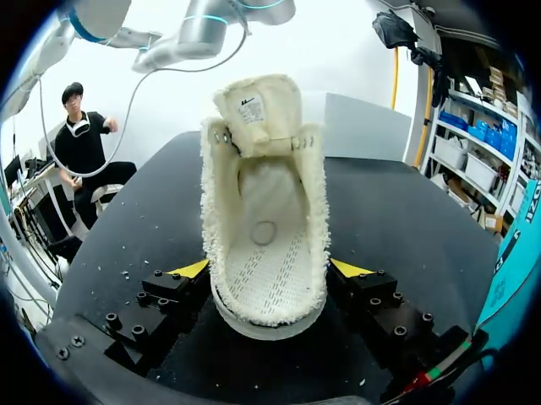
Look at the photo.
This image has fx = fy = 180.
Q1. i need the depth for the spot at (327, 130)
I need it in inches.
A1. Around 13.3 inches

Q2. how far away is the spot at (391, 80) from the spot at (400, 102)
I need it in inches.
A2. Around 10.3 inches

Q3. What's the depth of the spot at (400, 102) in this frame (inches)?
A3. Around 52.3 inches

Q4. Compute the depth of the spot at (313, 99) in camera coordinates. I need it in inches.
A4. Around 13.9 inches

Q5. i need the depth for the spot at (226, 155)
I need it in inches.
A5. Around 5.2 inches

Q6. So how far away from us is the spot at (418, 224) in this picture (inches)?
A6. Around 7.1 inches

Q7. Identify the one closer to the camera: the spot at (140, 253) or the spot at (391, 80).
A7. The spot at (140, 253)

